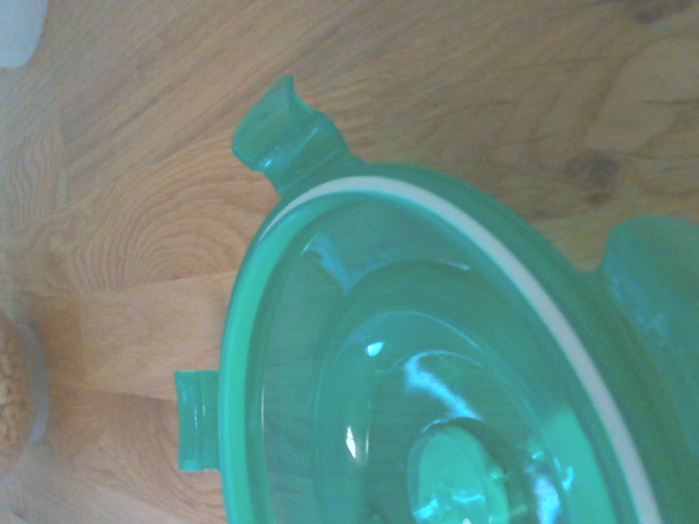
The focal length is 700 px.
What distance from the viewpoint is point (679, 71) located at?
0.126 meters

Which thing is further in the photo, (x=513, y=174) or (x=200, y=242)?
(x=200, y=242)

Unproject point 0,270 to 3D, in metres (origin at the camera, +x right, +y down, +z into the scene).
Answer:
(-0.238, 0.006, 0.486)

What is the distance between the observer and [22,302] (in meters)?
0.452

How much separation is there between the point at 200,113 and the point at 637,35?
17.1 centimetres

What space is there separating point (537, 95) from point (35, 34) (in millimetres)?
331

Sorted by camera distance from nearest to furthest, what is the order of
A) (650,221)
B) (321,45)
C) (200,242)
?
(650,221)
(321,45)
(200,242)

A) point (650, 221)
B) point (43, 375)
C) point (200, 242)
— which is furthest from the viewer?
point (43, 375)

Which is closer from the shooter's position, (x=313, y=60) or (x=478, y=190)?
(x=478, y=190)

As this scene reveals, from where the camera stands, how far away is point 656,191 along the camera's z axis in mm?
130

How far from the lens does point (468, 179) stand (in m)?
0.164

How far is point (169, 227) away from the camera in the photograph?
288mm

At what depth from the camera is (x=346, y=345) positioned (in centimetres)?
19.2

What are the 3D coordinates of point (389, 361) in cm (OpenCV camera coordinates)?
(1.0, 2.6, 18.2)

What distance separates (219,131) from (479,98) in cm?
12.0

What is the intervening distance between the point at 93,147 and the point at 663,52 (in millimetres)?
284

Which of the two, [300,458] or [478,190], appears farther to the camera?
[300,458]

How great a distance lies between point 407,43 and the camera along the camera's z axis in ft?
0.582

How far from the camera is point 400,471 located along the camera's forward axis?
0.183m

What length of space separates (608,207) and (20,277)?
0.409 meters

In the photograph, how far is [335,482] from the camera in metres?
0.205

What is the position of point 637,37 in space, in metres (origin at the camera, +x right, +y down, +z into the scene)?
(0.054, -0.042, 0.131)
